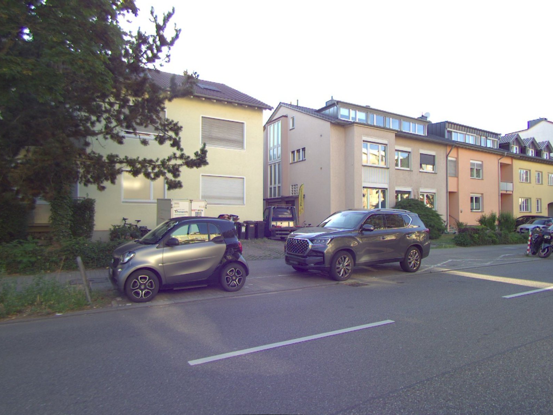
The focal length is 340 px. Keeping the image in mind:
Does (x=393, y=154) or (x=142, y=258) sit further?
(x=393, y=154)

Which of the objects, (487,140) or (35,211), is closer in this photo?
(35,211)

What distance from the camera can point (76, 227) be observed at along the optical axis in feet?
45.8

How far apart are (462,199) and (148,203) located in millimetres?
27666

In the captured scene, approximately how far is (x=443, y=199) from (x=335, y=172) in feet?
41.3

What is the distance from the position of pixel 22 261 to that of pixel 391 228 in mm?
10045

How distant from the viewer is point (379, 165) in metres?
24.8

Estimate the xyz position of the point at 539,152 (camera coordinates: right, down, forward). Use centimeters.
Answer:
(3180, -642, 4192)

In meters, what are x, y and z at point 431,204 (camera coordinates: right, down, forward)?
(13.36, -0.24, 29.68)

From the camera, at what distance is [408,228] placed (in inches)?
402

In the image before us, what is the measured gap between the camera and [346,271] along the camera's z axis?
29.2ft

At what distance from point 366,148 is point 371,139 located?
72 cm

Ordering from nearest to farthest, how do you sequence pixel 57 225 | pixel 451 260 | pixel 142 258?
pixel 142 258
pixel 57 225
pixel 451 260

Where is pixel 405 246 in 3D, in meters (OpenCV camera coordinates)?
(3.84, 1.12, 10.19)

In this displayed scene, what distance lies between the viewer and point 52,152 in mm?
7977

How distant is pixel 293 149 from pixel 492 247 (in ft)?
50.0

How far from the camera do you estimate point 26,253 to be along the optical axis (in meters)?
8.71

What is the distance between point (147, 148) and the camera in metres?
17.3

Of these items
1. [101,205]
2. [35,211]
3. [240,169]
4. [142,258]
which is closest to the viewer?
[142,258]

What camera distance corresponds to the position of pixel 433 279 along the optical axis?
28.1ft

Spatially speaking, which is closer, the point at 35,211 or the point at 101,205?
the point at 35,211

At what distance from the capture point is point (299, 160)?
2648 centimetres

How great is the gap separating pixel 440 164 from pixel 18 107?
99.6ft
